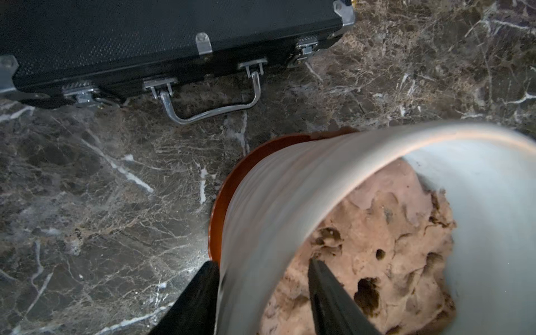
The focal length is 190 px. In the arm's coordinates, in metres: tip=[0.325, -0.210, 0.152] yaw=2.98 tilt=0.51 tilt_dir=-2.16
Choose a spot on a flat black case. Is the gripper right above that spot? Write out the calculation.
Flat black case: pixel (145, 37)
Going straight down, the gripper lands at: (237, 205)
Gap right in the image ≈ -0.079 m
Gap up in the image ≈ 0.142 m
Image right, in the arm's axes = (cos(yaw), sin(yaw)) = (cos(2.98), sin(2.98)) = (-0.987, 0.161)
Image up, in the arm's axes = (-sin(yaw), cos(yaw)) = (-0.161, -0.987)
Move = gap right × image right + gap up × image up = -0.079 × (-0.987, 0.161) + 0.142 × (-0.161, -0.987) = (0.055, -0.153) m
Target = tip + move = (0.325, -0.210) + (0.055, -0.153) = (0.380, -0.363) m
Length of the move = √(0.055² + (-0.153)²) = 0.163 m
Lined up (within 0.02 m)? 0.163 ≥ 0.02, so no
